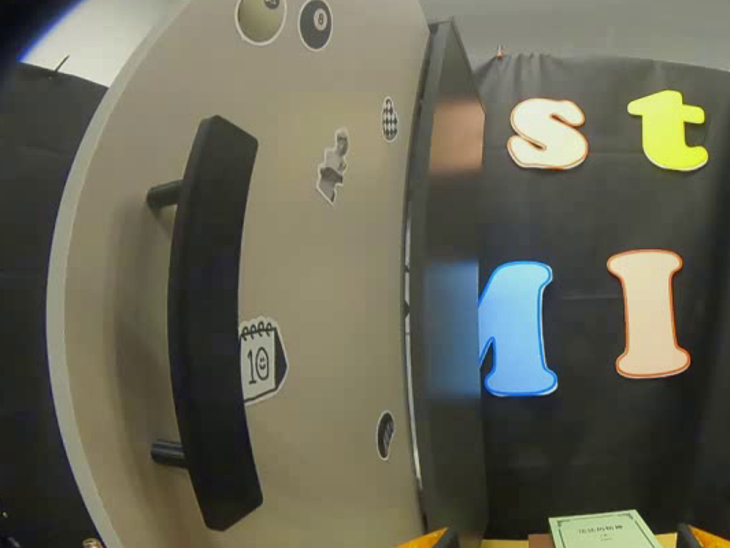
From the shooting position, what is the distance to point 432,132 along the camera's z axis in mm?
431

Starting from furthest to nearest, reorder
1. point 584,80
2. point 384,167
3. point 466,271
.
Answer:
point 584,80
point 466,271
point 384,167

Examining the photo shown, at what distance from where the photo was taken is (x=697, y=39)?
0.822 meters

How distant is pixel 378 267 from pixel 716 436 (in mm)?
781

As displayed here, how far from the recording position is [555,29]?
0.949 metres

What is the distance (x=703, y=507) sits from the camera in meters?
0.565

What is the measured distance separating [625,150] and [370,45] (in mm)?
736

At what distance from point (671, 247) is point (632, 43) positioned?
26.96 inches

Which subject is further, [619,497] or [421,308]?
[619,497]

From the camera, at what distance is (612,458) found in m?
0.677

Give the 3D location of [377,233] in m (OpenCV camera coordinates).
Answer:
(0.009, -0.037, 0.363)

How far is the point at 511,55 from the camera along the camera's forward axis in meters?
0.948

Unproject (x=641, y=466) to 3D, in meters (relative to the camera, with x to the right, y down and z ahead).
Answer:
(0.520, 0.431, 0.649)

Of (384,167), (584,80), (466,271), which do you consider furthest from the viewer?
(584,80)

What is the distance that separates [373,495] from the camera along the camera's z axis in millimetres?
301

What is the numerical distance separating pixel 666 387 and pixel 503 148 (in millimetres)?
666

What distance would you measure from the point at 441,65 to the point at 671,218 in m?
0.634

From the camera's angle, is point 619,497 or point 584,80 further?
point 584,80

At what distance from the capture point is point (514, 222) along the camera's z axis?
32.93 inches

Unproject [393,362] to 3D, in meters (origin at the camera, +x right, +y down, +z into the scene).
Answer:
(0.024, 0.087, 0.378)

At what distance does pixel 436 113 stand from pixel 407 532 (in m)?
0.468

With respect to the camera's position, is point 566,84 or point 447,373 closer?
point 447,373

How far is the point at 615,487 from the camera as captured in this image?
0.661m
